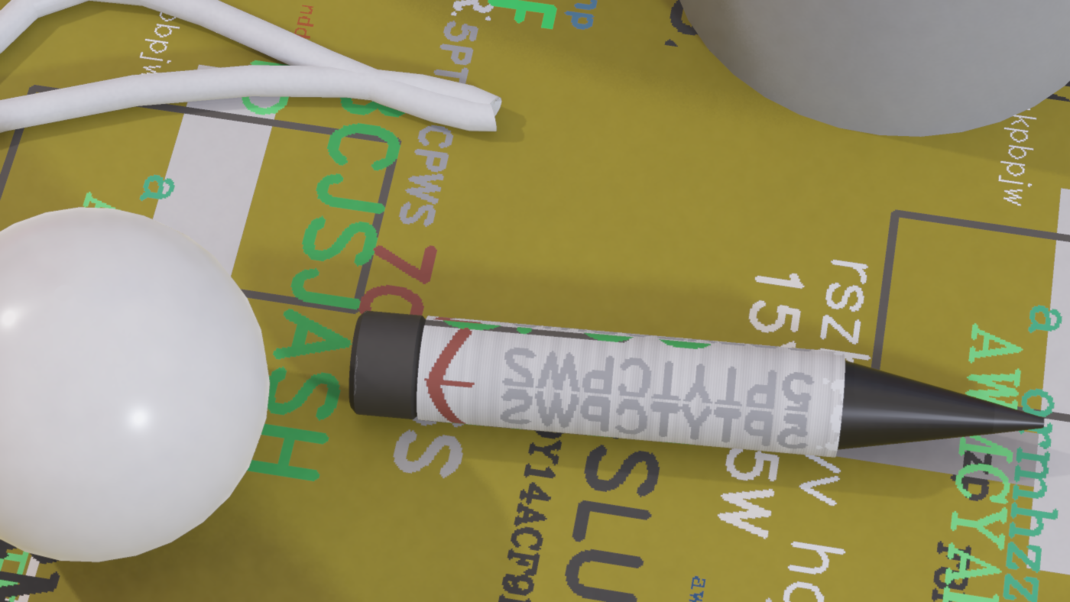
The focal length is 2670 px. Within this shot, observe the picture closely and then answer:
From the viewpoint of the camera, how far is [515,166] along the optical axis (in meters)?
0.48

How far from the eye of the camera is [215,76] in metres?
0.49

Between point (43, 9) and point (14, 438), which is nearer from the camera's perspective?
point (14, 438)

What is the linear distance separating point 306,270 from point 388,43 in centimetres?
5.1

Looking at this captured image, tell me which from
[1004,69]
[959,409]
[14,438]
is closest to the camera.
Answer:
[14,438]

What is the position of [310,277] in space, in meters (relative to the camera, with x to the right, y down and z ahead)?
(-0.040, -0.004, 0.472)

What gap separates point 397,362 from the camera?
1.456 feet

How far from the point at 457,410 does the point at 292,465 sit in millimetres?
31

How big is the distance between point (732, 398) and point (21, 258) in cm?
11.8

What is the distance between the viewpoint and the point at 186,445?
0.41 meters

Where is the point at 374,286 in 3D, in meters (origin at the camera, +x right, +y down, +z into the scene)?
(-0.028, -0.002, 0.471)

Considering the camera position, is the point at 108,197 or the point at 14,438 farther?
the point at 108,197

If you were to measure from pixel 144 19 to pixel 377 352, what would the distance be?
0.10 m

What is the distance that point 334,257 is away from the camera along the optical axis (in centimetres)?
47.4

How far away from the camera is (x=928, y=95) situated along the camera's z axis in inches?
18.74

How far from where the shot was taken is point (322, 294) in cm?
47.0

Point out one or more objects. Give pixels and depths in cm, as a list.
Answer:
- marker [650, 388]: 44.1 cm

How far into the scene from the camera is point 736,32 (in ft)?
1.59
